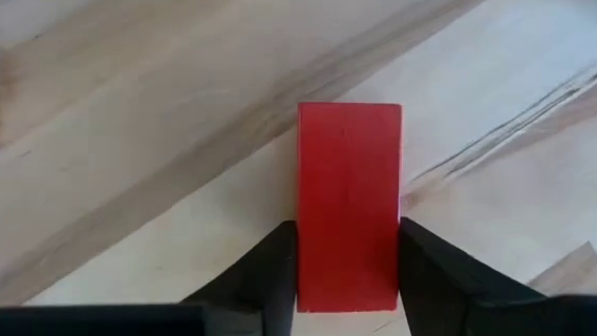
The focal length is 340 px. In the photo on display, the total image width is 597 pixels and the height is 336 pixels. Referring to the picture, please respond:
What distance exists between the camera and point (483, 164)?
3.99 inches

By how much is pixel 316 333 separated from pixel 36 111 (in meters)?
0.103

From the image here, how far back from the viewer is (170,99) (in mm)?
100

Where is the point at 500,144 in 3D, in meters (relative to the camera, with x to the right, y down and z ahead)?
(0.062, -0.007, 0.101)

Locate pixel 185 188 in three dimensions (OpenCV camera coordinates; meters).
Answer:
(-0.033, 0.006, 0.100)

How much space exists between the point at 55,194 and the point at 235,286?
6.9 centimetres

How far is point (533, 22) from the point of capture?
0.101m

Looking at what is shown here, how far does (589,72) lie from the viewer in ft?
0.332

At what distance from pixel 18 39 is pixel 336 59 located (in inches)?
3.52

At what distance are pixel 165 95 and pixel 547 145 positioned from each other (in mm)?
116

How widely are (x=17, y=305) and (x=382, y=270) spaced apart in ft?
0.343

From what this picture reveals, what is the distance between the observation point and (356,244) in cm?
9.2

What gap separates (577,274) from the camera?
0.337 feet

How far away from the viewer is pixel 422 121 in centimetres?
10.1

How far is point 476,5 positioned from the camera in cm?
10.0

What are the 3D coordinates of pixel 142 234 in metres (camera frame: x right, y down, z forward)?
(-0.045, 0.019, 0.100)

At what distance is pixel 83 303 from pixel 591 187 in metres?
0.158

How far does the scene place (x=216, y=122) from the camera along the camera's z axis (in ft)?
0.328
